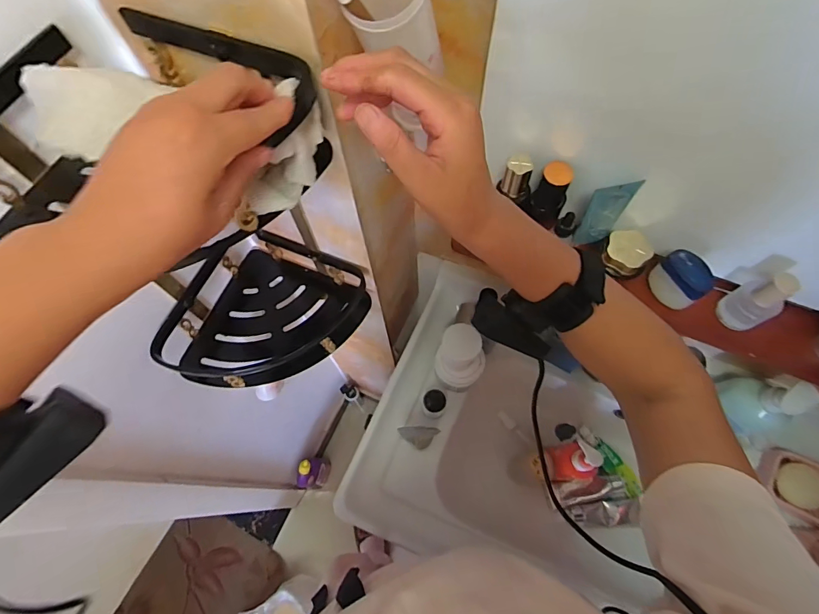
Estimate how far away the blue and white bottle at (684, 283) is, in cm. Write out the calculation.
Endpoints: (654, 296), (704, 262)
True size ≈ 7.1 cm
Apparent size = √((704 - 654)² + (296 - 262)²) = 60 px
Focal length ≈ 430 px
Depth = focal length × true size / apparent size = 430 × 7.1 / 60 = 50.9 cm
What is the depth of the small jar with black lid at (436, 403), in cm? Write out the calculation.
Endpoints: (434, 388), (434, 418)
True size ≈ 5.1 cm
Apparent size = 418 - 388 = 30 px
Depth = focal length × true size / apparent size = 430 × 5.1 / 30 = 73.1 cm
